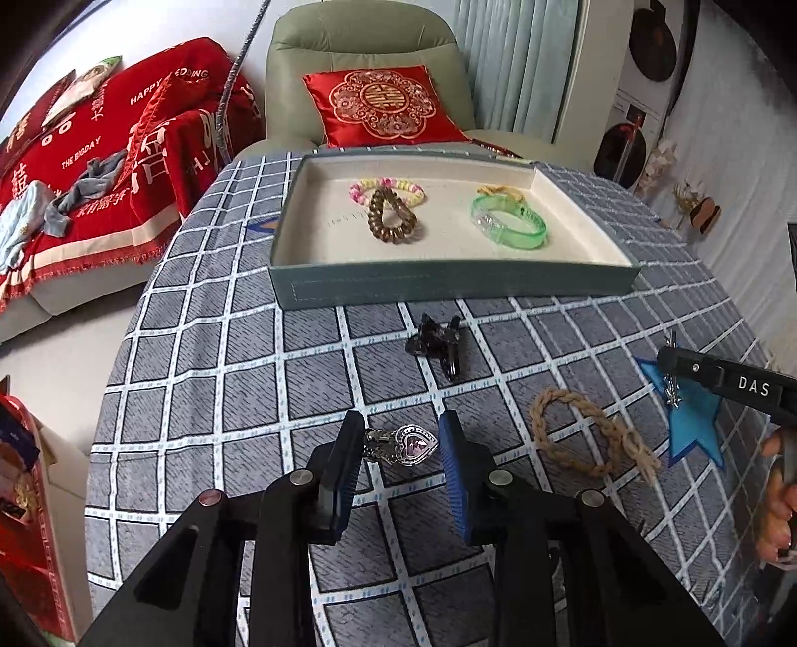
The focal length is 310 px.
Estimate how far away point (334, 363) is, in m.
0.17
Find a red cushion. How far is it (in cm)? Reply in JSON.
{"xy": [380, 106], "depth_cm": 67.1}
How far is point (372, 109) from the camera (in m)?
0.67
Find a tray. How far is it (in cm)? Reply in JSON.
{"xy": [322, 246], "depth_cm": 22.4}
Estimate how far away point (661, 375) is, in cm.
17.5
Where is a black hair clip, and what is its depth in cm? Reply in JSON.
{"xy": [436, 342], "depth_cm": 16.5}
